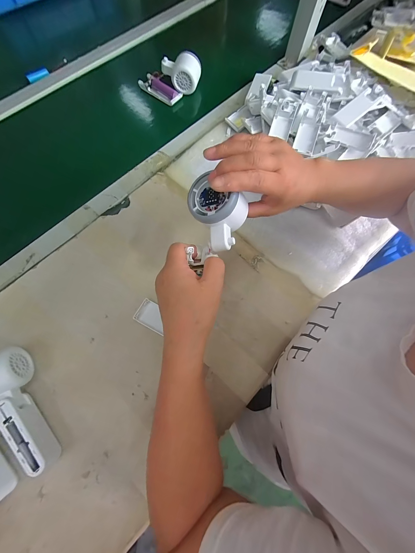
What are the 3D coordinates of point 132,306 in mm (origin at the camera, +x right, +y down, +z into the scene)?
(-124, 49, 373)

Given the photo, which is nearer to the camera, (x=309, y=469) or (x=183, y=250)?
(x=309, y=469)

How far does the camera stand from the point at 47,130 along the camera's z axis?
0.576m

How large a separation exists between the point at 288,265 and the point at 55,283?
404 millimetres

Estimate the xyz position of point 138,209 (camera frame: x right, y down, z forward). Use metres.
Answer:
(-0.129, -0.126, 0.423)

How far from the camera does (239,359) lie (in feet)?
1.162

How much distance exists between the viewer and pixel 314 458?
0.585ft

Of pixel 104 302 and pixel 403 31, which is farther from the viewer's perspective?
pixel 403 31

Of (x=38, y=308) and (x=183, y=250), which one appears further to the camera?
(x=38, y=308)

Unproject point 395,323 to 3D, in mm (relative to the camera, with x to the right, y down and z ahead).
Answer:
(172, 43, 206)

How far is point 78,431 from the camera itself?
1.054 ft

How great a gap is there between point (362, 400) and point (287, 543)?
107 mm

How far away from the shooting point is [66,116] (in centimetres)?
59.6

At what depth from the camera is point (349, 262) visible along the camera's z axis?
1.323ft

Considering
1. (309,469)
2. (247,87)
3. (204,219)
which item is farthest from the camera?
(247,87)

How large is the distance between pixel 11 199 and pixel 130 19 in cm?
76.5

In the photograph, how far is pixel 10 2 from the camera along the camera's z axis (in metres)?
0.577

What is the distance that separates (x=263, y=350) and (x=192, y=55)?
61.6 cm

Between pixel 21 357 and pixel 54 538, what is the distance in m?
0.231

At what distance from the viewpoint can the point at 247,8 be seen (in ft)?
2.750

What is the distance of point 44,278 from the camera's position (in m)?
0.383

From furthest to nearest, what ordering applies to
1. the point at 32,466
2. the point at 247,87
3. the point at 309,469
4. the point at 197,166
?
1. the point at 247,87
2. the point at 197,166
3. the point at 32,466
4. the point at 309,469

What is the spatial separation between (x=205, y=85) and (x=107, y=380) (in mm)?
1341
